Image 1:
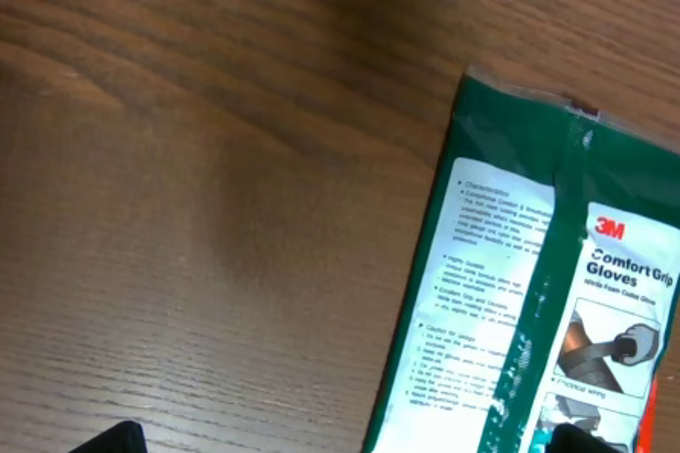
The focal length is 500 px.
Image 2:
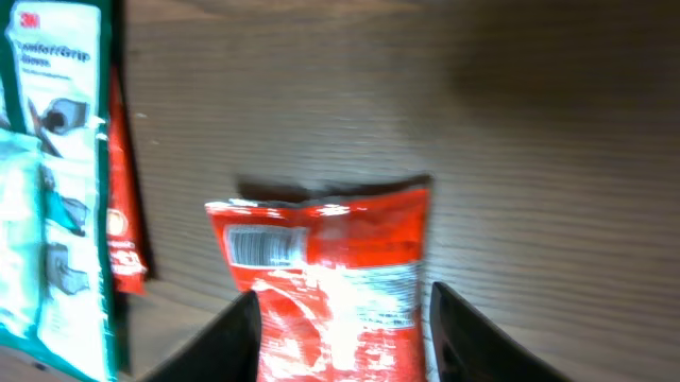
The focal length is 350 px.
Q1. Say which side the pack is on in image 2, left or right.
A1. Left.

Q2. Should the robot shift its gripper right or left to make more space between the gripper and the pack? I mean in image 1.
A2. Left.

